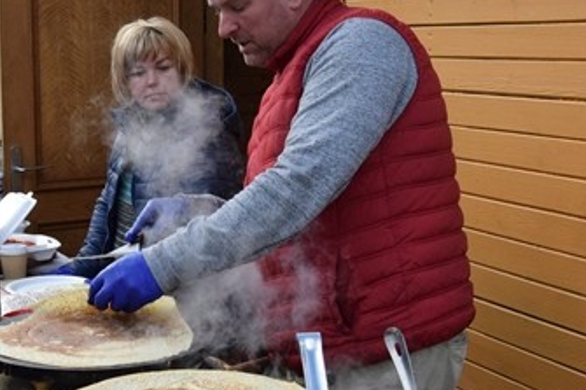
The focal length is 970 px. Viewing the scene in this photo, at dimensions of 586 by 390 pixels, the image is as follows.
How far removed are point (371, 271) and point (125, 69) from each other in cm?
176

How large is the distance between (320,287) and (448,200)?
0.37m

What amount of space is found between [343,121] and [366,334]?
506 mm

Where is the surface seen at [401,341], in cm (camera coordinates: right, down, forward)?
(19, 26, 171)

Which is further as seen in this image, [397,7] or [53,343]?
[397,7]

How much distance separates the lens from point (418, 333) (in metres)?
2.25

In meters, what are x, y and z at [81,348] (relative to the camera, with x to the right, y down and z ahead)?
(-0.47, 0.35, 2.14)

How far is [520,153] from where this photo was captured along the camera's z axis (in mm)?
3440

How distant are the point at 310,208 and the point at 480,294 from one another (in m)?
1.83

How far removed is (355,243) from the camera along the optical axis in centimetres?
220

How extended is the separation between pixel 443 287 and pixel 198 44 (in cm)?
382

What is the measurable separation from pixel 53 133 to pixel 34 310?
10.3 ft

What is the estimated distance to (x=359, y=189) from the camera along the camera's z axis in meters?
2.19

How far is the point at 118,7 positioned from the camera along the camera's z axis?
556cm

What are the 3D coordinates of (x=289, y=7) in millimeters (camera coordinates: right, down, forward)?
(-10, -445, 2318)

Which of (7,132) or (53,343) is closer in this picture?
(53,343)

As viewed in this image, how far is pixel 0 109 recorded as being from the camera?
5.31m

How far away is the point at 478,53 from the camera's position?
11.8 ft

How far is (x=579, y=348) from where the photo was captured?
3.20m

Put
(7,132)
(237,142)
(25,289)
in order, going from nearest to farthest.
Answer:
(25,289)
(237,142)
(7,132)

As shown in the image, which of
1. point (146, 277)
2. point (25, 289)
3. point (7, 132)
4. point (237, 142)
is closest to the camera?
point (146, 277)

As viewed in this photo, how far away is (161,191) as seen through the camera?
12.6ft
